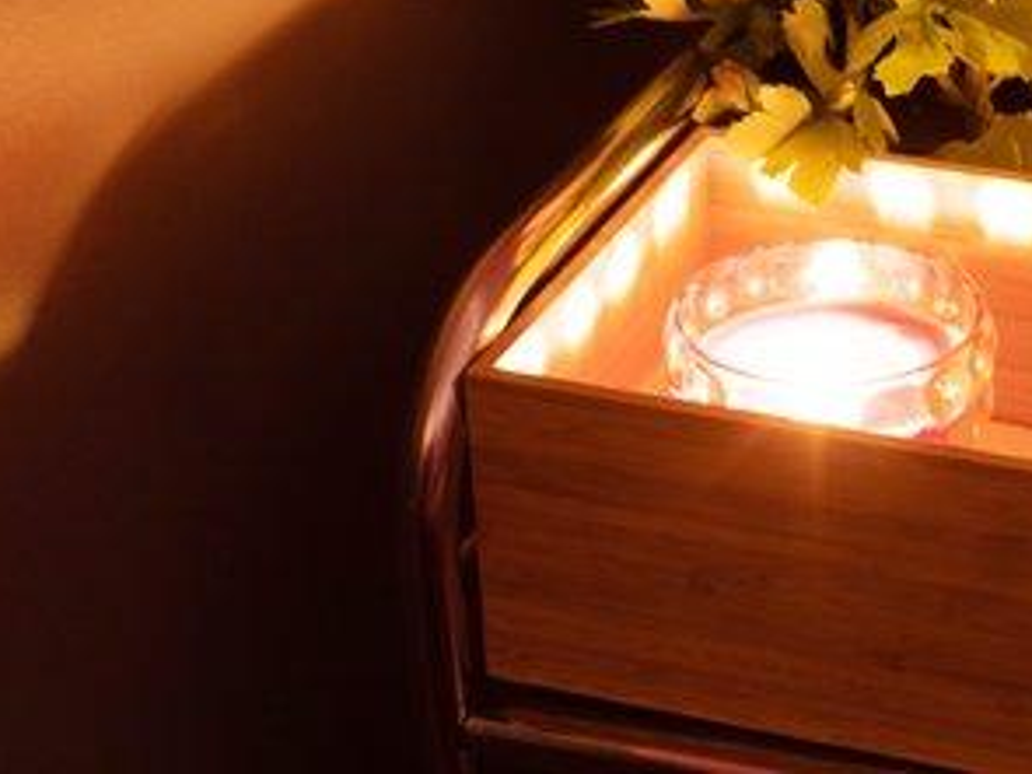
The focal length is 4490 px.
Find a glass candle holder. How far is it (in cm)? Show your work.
Location: (837, 337)
Edge pixels: (669, 323), (995, 351)
Size in pixels = sqrt((995 - 669)^2 + (351 - 323)^2) = 327 px
Physical size ≈ 10.4 cm
Distance = focal length * physical size / size in pixels = 4490 * 10.4 / 327 = 142.8 cm
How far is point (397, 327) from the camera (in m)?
1.56
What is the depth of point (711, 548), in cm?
136.5
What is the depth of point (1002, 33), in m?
1.50
